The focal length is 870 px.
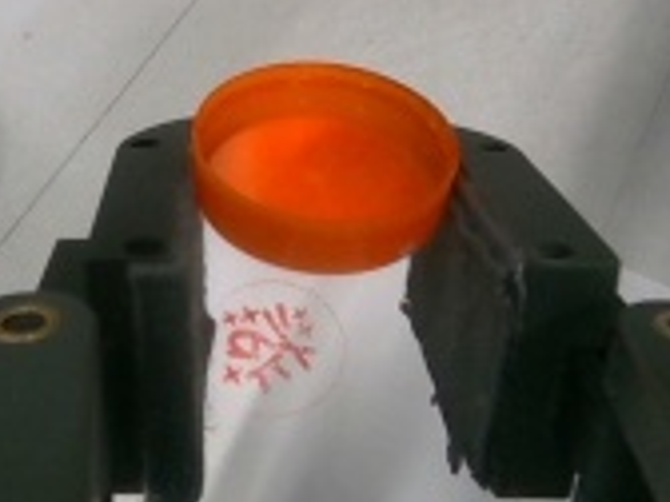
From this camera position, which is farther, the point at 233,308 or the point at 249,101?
the point at 233,308

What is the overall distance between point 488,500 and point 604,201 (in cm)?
6.0

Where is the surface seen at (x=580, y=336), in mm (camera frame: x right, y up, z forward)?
(19, -7, 71)

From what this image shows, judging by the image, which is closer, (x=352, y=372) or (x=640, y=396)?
(x=640, y=396)

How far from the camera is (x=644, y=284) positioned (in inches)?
6.01

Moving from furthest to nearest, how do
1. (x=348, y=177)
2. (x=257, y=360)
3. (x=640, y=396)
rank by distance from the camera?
(x=257, y=360) > (x=348, y=177) > (x=640, y=396)

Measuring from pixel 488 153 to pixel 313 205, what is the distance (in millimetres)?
19

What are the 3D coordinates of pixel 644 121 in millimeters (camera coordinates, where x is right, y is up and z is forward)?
(58, 24, 171)

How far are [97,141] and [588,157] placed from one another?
0.301ft

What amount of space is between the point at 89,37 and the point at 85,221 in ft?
0.15

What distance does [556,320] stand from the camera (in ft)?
0.23

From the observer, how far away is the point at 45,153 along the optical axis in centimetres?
15.9

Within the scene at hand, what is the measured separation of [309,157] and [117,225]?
0.067 ft

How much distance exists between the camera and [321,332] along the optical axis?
144mm

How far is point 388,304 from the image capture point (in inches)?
5.80

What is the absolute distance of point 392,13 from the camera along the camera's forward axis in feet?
0.60

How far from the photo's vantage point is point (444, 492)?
13.2 cm

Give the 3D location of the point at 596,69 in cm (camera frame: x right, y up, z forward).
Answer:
(5.1, 3.6, 17.7)

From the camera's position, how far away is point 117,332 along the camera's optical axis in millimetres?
72

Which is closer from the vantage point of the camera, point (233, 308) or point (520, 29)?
point (233, 308)

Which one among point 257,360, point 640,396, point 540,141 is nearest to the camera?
point 640,396

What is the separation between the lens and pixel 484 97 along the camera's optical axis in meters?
0.17

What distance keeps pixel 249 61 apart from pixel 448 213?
0.325 ft
